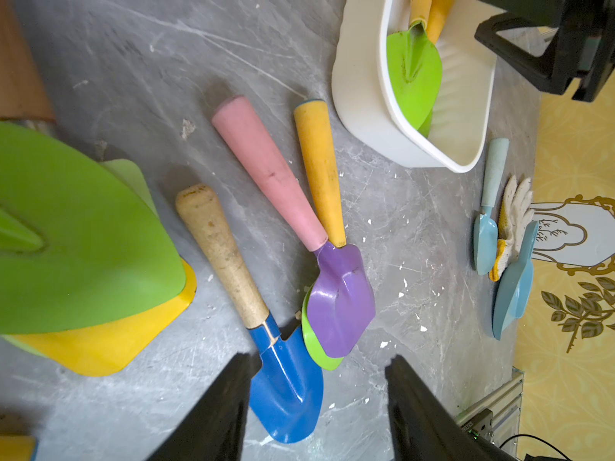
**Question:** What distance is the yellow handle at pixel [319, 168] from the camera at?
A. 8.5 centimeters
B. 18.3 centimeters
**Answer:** B

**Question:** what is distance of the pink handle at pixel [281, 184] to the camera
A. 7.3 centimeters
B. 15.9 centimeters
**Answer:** B

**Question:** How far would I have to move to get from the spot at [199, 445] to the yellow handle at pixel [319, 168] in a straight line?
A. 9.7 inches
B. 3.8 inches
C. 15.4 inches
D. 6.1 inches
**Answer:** D

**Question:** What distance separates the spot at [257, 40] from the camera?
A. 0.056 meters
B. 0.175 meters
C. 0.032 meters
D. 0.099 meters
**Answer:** B

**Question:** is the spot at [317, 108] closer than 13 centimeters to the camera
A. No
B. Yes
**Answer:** A

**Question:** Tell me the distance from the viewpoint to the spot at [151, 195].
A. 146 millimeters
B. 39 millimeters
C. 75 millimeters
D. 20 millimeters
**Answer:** A

